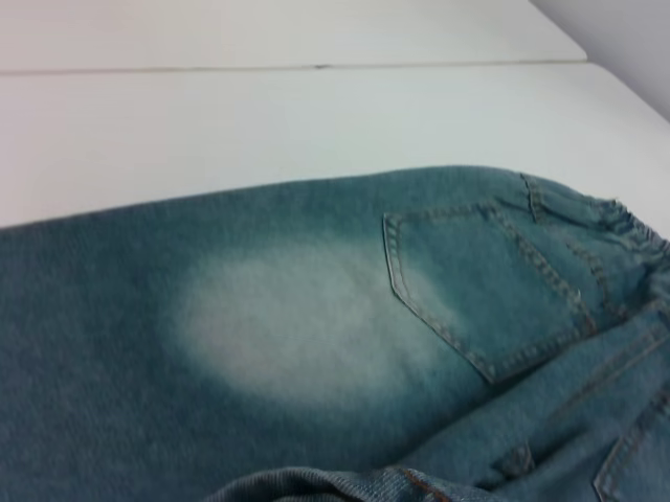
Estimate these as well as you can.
camera-to-surface at (334,289) distance:
331 mm
distance the surface at (447,267) to the surface at (156,384):
194 mm
deeper of the surface at (156,384) and the surface at (598,375):
the surface at (598,375)
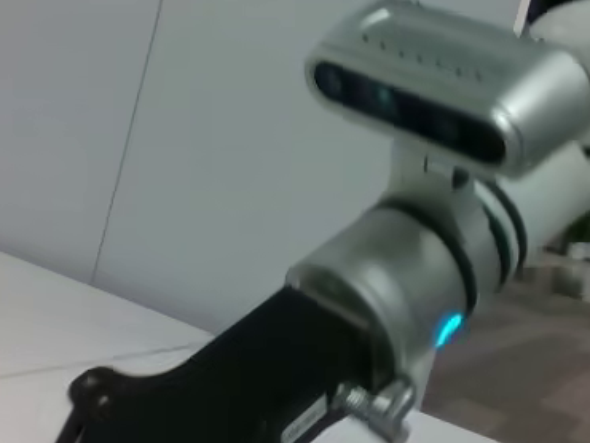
camera-to-surface at (21,51) distance:
1130 mm
distance the surface at (450,439) to the surface at (179,110):
452 mm
deeper of the surface at (485,389) and the surface at (450,439):
the surface at (485,389)
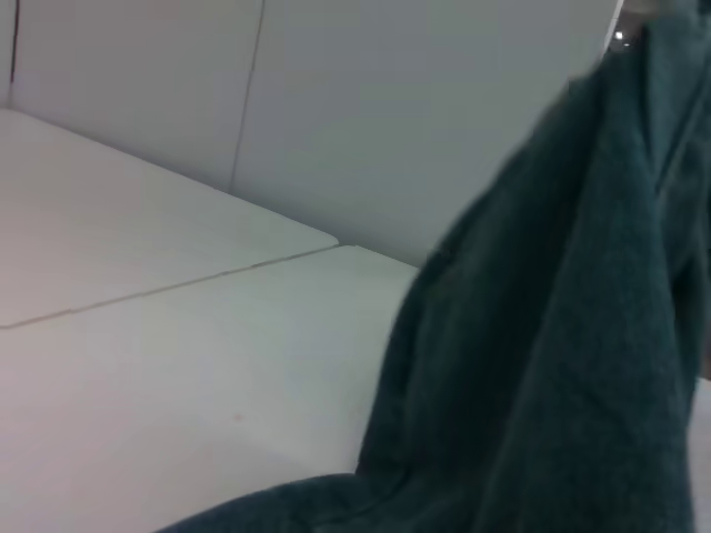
camera-to-surface at (382,98) distance:
760 mm
distance the surface at (158,241) to the surface at (213,340):
194 mm
deeper of the surface at (517,30) and the surface at (48,283):
the surface at (517,30)
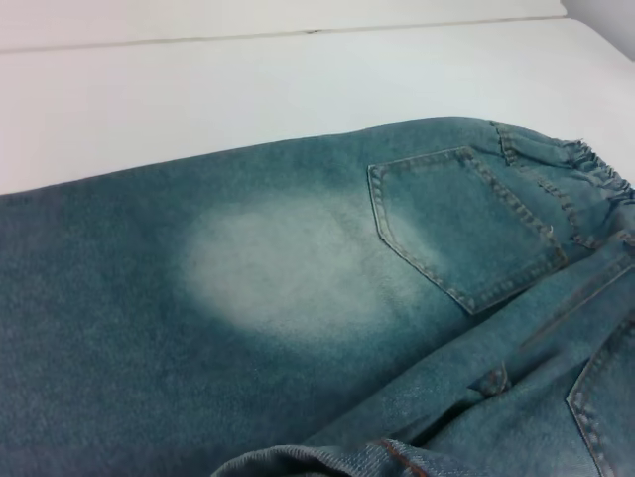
camera-to-surface at (111,446) distance:
228 mm
distance the surface at (111,446) to the surface at (152,174):
144 mm
